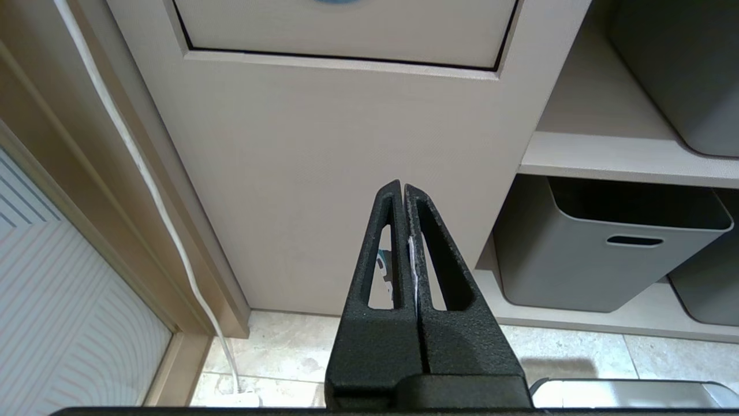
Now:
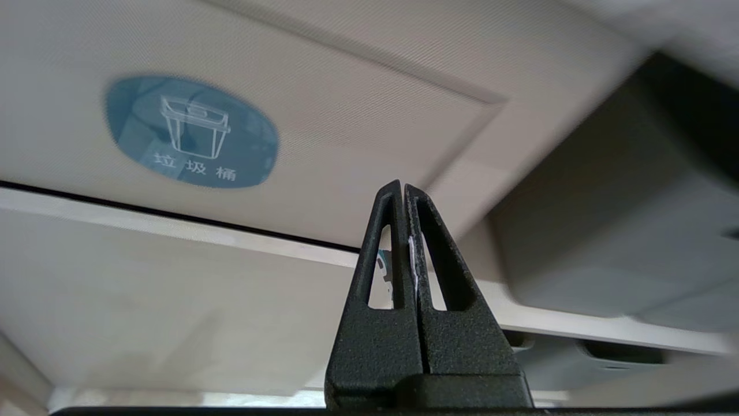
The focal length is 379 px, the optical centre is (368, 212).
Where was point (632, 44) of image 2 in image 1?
out of view
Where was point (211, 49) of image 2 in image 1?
out of view
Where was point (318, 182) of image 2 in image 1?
out of view
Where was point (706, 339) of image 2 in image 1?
out of view
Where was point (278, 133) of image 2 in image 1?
out of view
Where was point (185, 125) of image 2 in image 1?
out of view
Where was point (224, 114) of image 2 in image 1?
out of view
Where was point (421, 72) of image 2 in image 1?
out of view
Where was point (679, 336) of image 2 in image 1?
out of view
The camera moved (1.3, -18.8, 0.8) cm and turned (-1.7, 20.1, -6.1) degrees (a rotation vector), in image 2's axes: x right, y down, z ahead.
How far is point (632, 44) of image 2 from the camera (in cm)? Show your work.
Same point in image 1: out of view, so can't triangulate
Estimated depth: about 18.2 cm
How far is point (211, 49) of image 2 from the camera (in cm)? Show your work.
Same point in image 1: out of view, so can't triangulate
Estimated depth: about 17.6 cm
